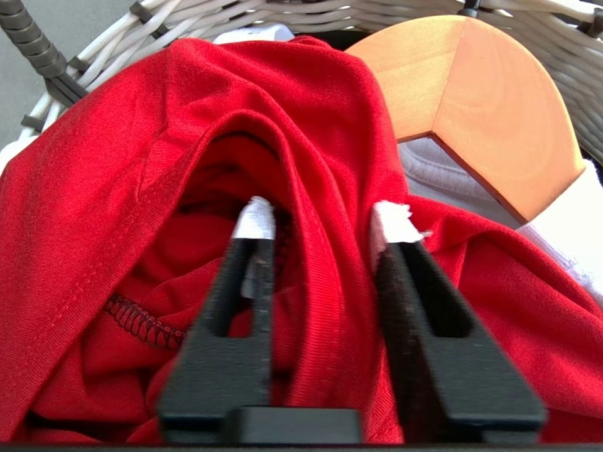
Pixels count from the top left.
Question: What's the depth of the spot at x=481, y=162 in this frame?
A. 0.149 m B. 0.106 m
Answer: A

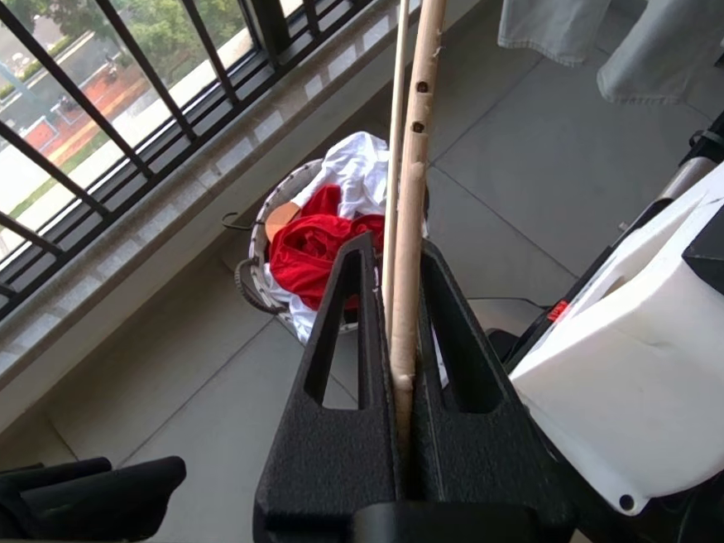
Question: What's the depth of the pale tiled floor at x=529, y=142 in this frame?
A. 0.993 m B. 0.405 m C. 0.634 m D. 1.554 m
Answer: D

